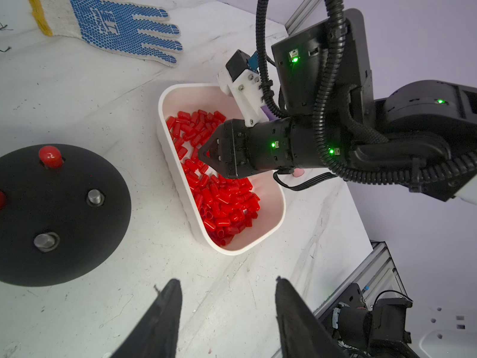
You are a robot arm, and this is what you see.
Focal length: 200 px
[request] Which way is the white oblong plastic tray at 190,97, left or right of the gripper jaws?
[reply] Left!
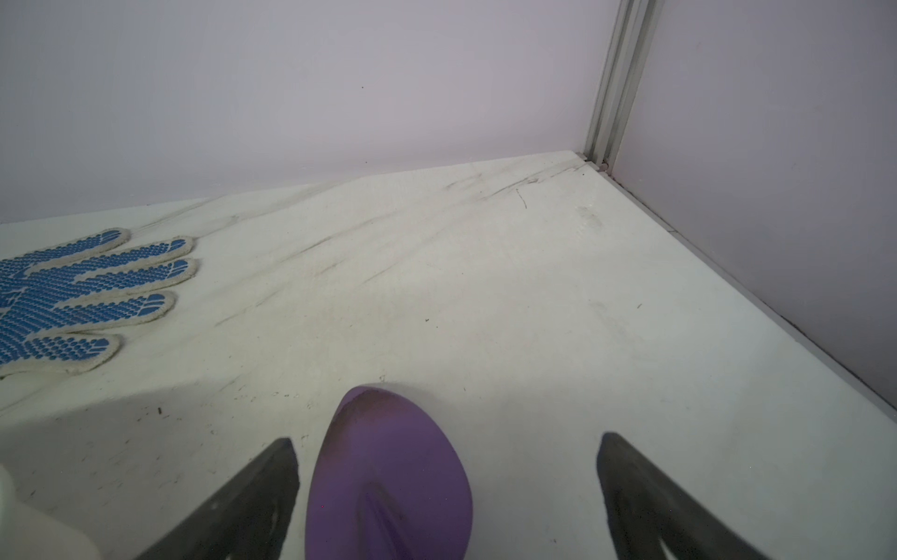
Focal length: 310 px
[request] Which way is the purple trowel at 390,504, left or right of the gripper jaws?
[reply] Left!
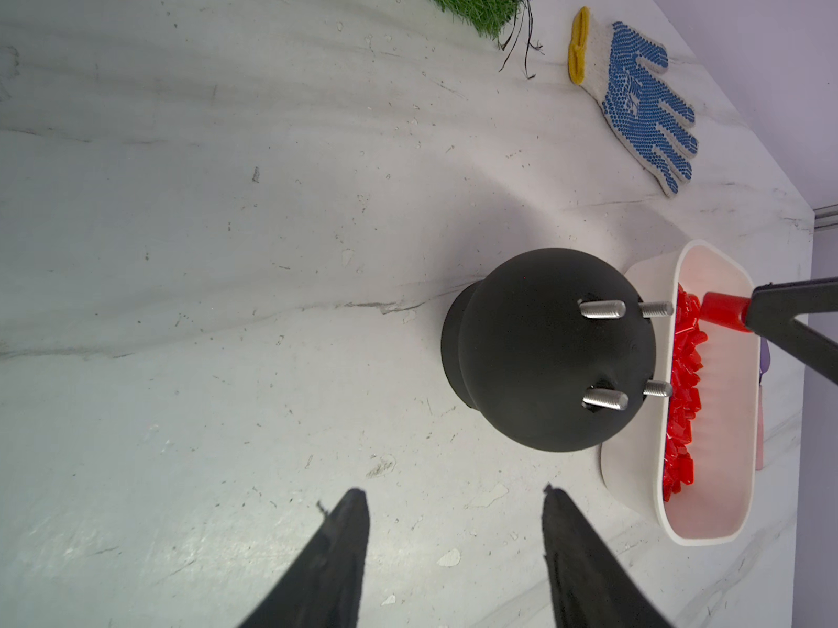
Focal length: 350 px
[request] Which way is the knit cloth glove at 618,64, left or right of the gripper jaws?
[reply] Right!
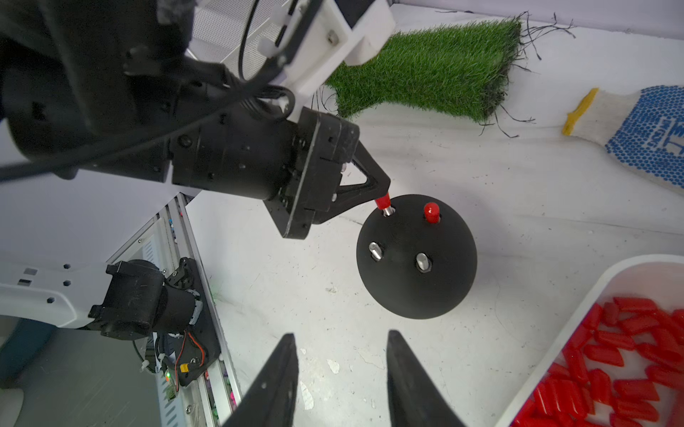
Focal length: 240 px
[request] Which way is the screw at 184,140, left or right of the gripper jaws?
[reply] Left!
